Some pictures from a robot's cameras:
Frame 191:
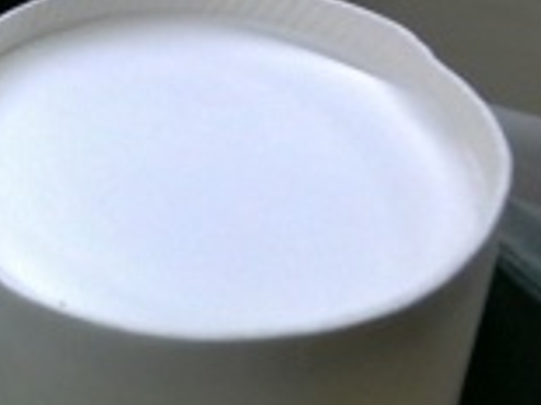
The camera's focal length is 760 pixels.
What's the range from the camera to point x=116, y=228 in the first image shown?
about 6.8 centimeters
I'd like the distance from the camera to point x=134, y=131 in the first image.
about 7.9 centimeters
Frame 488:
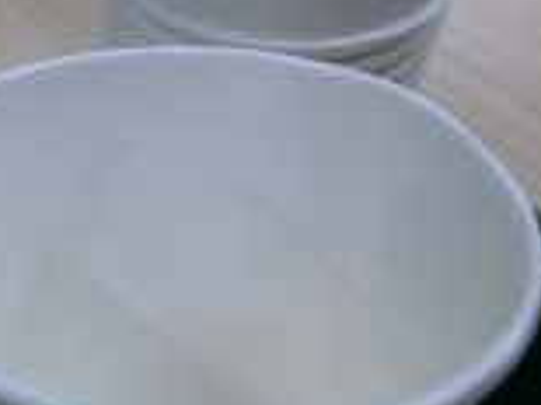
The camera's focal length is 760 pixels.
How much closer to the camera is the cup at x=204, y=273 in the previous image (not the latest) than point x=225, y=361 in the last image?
4.0 centimeters
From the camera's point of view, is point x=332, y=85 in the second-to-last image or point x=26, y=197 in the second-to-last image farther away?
point x=332, y=85 in the second-to-last image
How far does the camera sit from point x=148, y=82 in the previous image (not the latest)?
about 8.5 centimeters
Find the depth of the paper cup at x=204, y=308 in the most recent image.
about 10.6 centimeters
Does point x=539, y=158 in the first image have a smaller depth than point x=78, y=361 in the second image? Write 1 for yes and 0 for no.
0
